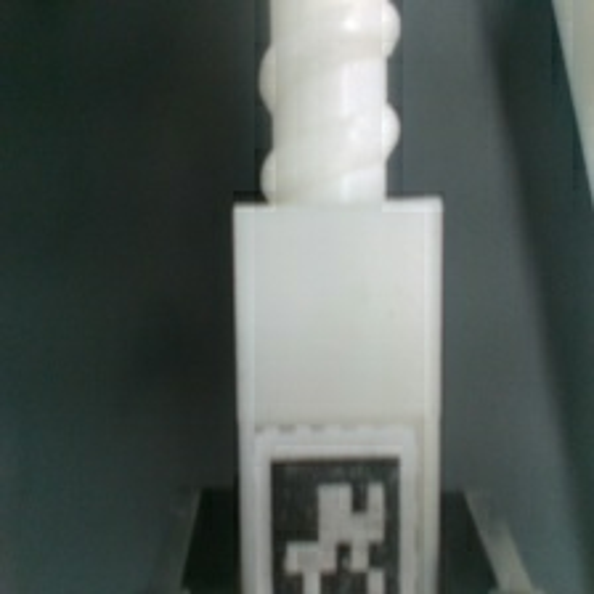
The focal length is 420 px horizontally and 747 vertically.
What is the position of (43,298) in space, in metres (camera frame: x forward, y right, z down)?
(0.108, -0.066, 0.001)

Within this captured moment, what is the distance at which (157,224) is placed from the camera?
0.109 meters

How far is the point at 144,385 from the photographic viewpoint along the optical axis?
0.112 m

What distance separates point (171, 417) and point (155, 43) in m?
0.054

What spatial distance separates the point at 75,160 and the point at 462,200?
0.328 ft

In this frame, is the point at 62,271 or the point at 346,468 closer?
the point at 346,468

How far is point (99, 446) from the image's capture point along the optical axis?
0.112 metres

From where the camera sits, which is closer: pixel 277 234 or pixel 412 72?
pixel 277 234

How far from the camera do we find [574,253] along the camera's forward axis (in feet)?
0.380

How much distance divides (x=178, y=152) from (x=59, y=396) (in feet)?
0.158

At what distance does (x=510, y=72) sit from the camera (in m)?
0.111

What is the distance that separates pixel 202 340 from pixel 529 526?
97mm

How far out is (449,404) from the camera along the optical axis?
0.380 feet

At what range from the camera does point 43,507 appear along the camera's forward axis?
0.113 m

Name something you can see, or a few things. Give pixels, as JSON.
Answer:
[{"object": "leg", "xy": [332, 319]}]

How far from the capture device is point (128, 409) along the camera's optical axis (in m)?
0.112

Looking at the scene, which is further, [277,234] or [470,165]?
[470,165]

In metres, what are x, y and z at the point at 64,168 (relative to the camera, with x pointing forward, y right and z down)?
(0.106, -0.059, -0.018)
